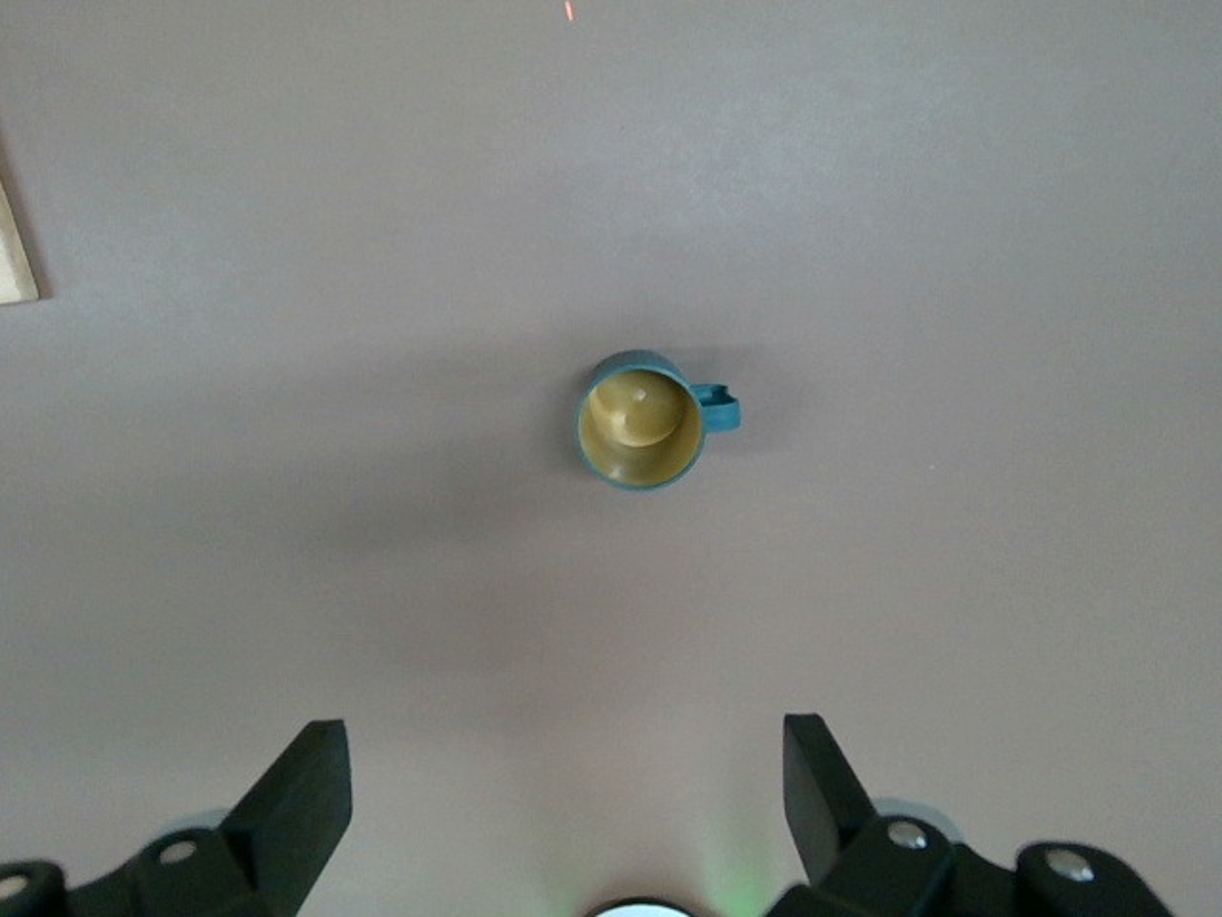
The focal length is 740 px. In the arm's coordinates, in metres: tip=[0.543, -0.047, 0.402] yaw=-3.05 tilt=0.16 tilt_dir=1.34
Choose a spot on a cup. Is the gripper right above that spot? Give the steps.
Cup: at (646, 421)
Spot straight below the gripper: (621, 405)
Offset right in the image ≈ 0.018 m
Offset up in the image ≈ -0.012 m
Image right, in the arm's axes = (cos(yaw), sin(yaw)) = (cos(-3.05), sin(-3.05)) = (-0.996, -0.091)
Image up, in the arm's axes = (-sin(yaw), cos(yaw)) = (0.091, -0.996)
Move = offset right × image right + offset up × image up = 0.018 × (-0.996, -0.091) + (-0.012) × (0.091, -0.996) = (-0.019, 0.010) m
New position = tip + move = (0.543, -0.047) + (-0.019, 0.010) = (0.524, -0.037) m
Distance to move = √((-0.019)² + 0.010²) = 0.021 m
Lined up (within 0.02 m)? 0.021 ≥ 0.02, so no
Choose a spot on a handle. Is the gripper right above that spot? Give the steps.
Handle: at (718, 405)
Spot straight below the gripper: (621, 405)
Offset right in the image ≈ 0.065 m
Offset up in the image ≈ 0.009 m
Image right, in the arm's axes = (cos(yaw), sin(yaw)) = (cos(-3.05), sin(-3.05)) = (-0.996, -0.091)
Image up, in the arm's axes = (-sin(yaw), cos(yaw)) = (0.091, -0.996)
Move = offset right × image right + offset up × image up = 0.065 × (-0.996, -0.091) + 0.009 × (0.091, -0.996) = (-0.064, -0.015) m
New position = tip + move = (0.543, -0.047) + (-0.064, -0.015) = (0.479, -0.062) m
Distance to move = √((-0.064)² + (-0.015)²) = 0.066 m
Lined up (within 0.02 m)? 0.066 ≥ 0.02, so no
